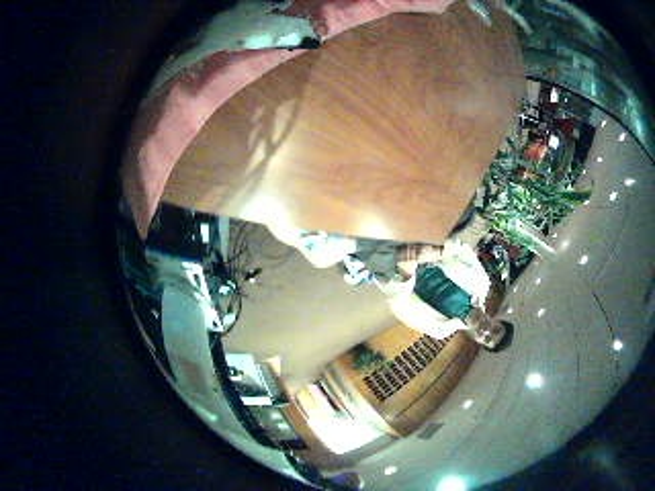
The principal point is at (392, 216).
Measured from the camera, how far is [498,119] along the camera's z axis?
26.0 centimetres

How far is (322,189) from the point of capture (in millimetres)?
127

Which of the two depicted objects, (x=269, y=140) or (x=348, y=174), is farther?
(x=348, y=174)

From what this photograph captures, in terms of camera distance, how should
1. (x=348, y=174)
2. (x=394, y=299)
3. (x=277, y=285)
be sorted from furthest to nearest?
(x=277, y=285)
(x=394, y=299)
(x=348, y=174)

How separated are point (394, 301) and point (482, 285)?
0.488 m

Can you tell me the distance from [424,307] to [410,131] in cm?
75.5

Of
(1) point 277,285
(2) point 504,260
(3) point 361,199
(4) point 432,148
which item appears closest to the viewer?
(3) point 361,199

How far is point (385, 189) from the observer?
174 millimetres

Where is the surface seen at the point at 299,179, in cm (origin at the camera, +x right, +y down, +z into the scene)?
(-7.5, -3.0, 11.0)

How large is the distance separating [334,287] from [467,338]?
217.22 inches

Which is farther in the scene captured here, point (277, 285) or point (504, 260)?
point (504, 260)

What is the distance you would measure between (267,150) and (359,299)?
2114 mm

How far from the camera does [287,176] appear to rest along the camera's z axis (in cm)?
10.3

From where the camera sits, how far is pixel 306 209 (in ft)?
0.416

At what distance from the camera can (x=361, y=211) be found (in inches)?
6.66

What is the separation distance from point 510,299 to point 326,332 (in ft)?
23.404

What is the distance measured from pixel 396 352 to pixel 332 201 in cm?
525.6

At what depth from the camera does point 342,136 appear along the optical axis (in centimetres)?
11.3

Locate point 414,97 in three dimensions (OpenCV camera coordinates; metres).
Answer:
(0.022, -0.120, 0.130)

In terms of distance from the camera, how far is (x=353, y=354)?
3028 millimetres

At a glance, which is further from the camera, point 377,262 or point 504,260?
point 504,260

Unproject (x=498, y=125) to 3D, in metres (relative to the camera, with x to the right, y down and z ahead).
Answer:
(0.240, -0.205, 0.273)

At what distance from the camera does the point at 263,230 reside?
72.5 cm
